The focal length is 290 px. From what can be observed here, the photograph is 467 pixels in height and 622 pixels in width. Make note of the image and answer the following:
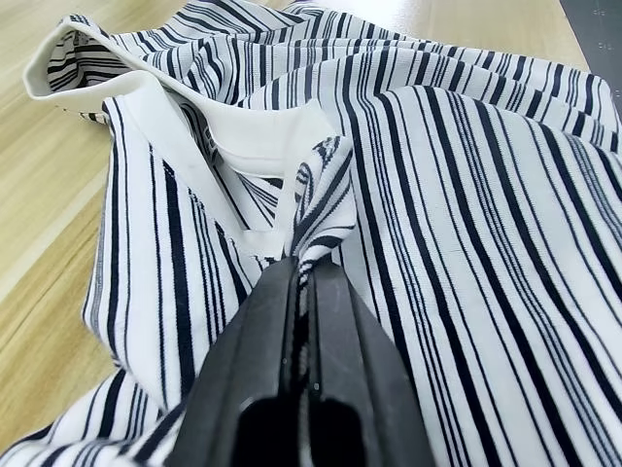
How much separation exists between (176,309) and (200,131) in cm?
8.9

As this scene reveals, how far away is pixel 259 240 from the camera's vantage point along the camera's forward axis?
117 millimetres

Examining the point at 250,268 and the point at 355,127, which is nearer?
the point at 250,268

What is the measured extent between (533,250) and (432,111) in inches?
3.58

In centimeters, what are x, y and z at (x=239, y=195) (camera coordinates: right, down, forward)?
(-3.3, -2.4, 13.0)

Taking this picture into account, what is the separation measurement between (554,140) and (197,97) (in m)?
0.176

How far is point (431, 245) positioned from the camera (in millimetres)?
125

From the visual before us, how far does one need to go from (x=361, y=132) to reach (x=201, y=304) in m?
0.118

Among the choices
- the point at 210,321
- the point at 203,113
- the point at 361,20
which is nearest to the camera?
the point at 210,321

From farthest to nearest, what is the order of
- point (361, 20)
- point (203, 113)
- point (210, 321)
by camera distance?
point (361, 20) → point (203, 113) → point (210, 321)

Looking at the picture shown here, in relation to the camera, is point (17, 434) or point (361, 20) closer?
point (17, 434)

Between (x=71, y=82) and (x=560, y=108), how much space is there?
281mm

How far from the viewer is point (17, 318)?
129 millimetres

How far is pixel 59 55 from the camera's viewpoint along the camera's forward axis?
0.543 ft

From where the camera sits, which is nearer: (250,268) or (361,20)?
(250,268)

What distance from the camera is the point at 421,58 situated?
181 mm

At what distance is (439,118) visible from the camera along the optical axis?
15.9 cm

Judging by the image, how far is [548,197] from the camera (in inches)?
5.40

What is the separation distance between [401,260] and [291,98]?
0.325 feet

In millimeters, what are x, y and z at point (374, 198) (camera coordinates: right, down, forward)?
(28, -23, 135)

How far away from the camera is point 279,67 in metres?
0.190

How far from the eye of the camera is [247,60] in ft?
0.645

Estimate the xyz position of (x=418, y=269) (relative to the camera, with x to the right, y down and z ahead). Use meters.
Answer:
(0.043, 0.008, 0.120)
